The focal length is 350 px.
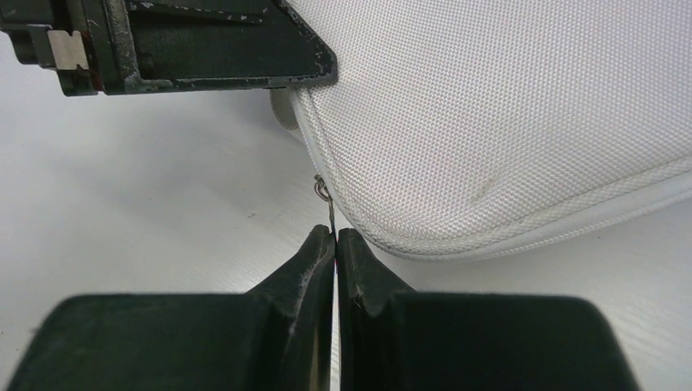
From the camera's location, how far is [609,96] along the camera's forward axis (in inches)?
4.30

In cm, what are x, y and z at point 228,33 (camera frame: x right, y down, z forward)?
(-4.2, -5.9, 12.8)

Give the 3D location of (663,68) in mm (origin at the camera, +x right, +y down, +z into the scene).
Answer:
(100, -39, 109)

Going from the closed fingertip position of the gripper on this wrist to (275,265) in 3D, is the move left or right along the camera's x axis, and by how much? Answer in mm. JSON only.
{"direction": "left", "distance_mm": 41}

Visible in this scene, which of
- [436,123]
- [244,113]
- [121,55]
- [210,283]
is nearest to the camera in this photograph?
[121,55]

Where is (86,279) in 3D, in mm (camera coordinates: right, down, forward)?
(-180, 60, 245)

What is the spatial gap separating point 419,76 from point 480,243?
0.06m

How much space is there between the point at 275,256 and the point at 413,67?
147mm

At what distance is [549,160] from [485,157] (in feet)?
0.06

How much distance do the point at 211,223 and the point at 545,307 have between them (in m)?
0.23

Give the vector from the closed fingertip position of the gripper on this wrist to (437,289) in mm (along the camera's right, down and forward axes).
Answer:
(58, 38, 56)

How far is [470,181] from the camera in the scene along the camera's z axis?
0.11 meters

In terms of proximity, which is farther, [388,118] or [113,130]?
[113,130]

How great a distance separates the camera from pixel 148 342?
1.22 inches

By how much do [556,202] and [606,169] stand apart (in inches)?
0.68

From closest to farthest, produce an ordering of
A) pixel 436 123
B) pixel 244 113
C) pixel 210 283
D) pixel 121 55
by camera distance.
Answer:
1. pixel 121 55
2. pixel 436 123
3. pixel 210 283
4. pixel 244 113

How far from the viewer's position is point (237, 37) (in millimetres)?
130

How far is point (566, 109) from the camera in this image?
0.11m

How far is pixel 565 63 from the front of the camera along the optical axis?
0.380ft

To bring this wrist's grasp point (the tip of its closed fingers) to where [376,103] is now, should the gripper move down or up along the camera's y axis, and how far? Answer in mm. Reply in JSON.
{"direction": "up", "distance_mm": 53}

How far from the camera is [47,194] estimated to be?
266mm

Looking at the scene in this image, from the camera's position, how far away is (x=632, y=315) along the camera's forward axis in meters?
0.18

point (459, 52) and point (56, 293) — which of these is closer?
point (459, 52)

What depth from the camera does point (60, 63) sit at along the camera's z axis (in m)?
0.10

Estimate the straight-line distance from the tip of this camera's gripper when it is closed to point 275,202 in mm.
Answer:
96

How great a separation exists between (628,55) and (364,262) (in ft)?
0.35

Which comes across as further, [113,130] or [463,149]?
[113,130]
